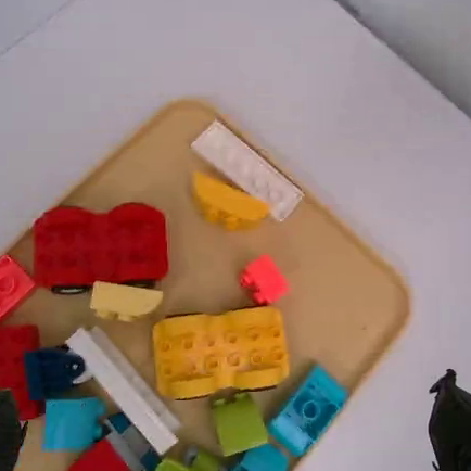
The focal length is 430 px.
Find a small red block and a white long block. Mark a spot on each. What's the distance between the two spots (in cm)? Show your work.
Small red block: pixel (266, 279), depth ≈ 31.3 cm
White long block: pixel (247, 169), depth ≈ 34.8 cm
Offset across the image ≈ 8.9 cm
Depth offset = 34.8 − 31.3 = 3.5 cm
Total distance = √(offset across the image² + depth offset²) = √(8.9² + 3.5²) = 9.6 cm
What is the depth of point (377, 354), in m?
0.34
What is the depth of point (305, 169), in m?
0.37
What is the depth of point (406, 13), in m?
0.40
